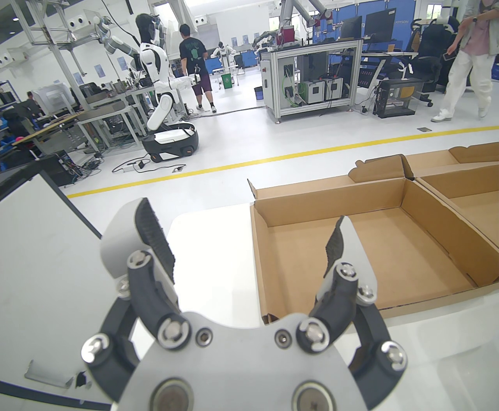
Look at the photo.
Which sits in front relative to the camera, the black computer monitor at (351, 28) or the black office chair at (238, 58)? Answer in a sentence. The black computer monitor is in front.
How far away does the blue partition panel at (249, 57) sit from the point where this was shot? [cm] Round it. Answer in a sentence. I'd say 546 cm.
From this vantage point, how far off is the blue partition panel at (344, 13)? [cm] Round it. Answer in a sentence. It's about 256 cm away.
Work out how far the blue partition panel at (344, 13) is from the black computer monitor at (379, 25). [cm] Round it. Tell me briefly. About 89 cm, straight-line.
